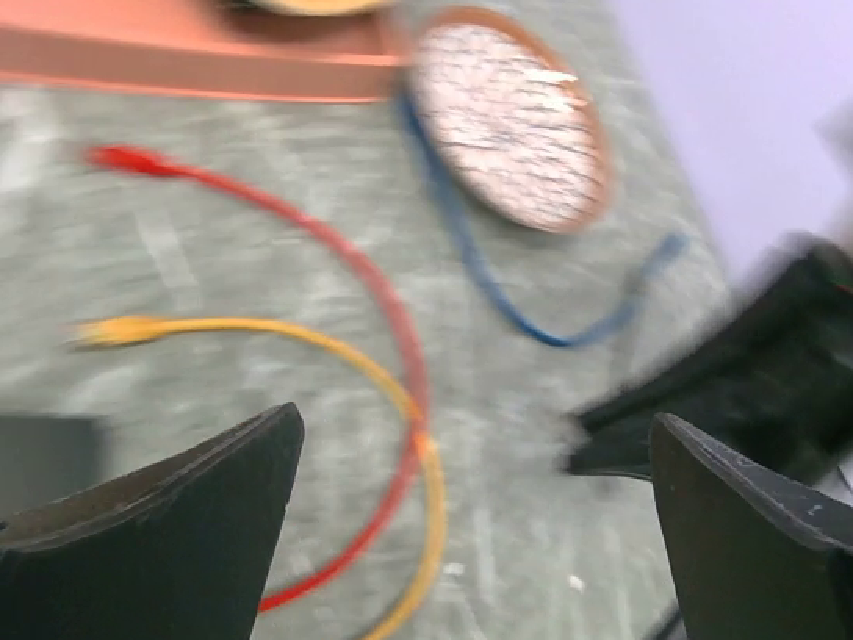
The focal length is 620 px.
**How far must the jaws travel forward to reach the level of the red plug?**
I'd say 200 mm.

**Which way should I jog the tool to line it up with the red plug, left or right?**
Left for the red plug.

